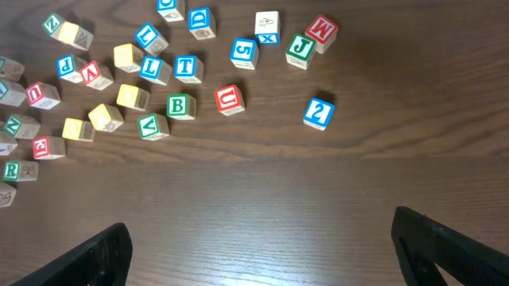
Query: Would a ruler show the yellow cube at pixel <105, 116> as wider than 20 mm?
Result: yep
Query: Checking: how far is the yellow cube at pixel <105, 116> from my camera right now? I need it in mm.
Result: 374
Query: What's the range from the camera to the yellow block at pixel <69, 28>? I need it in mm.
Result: 400
